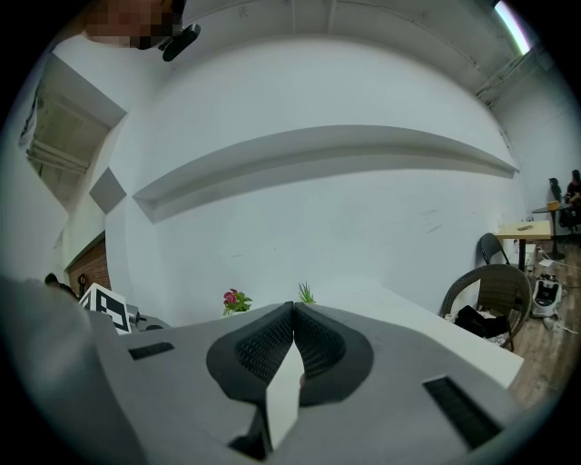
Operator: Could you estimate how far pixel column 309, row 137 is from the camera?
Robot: ~52.2 centimeters
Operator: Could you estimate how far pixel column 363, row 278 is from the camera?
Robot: ~58.6 centimeters
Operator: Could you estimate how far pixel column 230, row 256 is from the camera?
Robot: ~60.7 centimeters
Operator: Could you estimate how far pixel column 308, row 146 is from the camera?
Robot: ~58.4 centimeters
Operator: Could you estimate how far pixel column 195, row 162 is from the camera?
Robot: ~49.4 centimeters
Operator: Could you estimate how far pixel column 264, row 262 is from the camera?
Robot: ~60.1 centimeters
